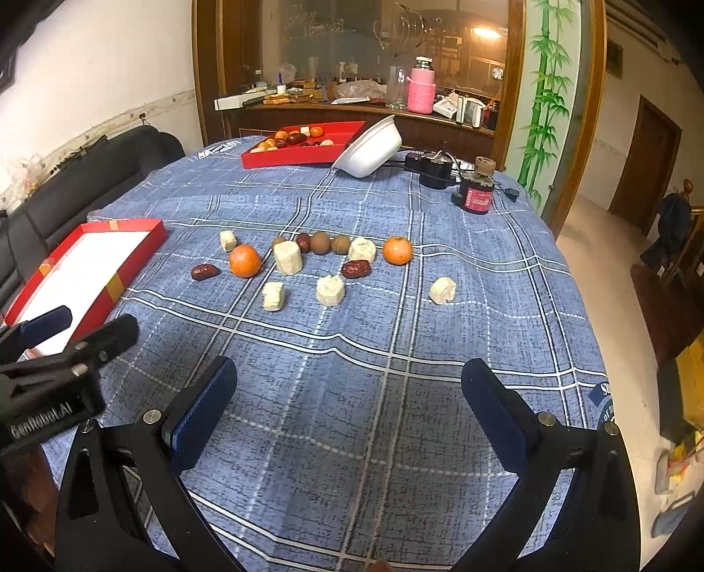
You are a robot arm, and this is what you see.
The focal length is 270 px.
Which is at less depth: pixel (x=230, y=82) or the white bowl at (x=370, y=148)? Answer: white bowl at (x=370, y=148)
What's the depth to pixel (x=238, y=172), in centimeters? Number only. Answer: 50.2
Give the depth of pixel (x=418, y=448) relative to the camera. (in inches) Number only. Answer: 6.0
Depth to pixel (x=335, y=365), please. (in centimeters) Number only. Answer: 20.1
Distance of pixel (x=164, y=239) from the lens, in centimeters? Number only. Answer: 32.8
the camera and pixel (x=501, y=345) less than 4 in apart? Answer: no
